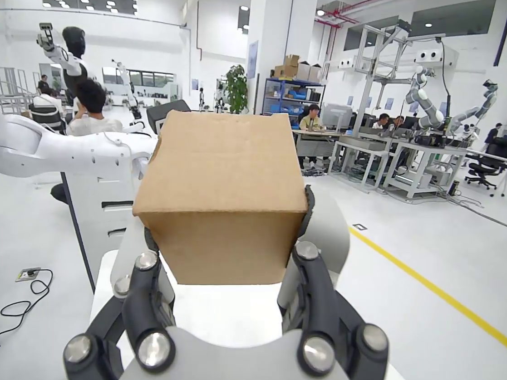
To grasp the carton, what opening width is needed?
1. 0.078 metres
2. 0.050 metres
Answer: 1
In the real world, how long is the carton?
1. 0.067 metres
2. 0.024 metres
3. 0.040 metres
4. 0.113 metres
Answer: 4
